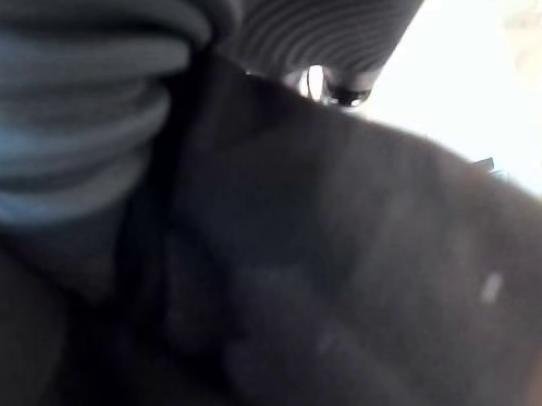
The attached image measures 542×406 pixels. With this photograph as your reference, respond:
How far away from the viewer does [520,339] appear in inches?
2.71

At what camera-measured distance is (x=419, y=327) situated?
69mm

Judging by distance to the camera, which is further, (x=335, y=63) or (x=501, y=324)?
(x=335, y=63)

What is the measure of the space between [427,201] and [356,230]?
0.054 feet

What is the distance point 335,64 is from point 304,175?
48 millimetres

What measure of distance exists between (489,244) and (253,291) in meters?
0.050

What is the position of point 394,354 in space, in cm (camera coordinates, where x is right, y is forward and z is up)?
(2.4, 6.8, -2.9)

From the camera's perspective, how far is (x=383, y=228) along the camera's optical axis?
7.4cm

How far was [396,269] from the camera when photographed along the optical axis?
2.84 inches

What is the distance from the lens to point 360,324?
0.070 meters

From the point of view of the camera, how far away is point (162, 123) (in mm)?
61

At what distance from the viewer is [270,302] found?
0.065 m

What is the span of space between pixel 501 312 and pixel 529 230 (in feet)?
0.058

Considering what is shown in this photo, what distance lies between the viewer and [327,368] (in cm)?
6.6

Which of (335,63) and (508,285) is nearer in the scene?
(508,285)

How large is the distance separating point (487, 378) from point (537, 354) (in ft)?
0.035

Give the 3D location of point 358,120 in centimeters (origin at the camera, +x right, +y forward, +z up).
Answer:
(1.8, 7.5, 1.7)

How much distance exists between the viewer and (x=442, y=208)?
7.7cm

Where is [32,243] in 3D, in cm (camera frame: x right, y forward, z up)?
(-4.2, 5.6, -0.7)

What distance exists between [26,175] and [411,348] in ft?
0.243

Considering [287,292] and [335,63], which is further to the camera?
[335,63]
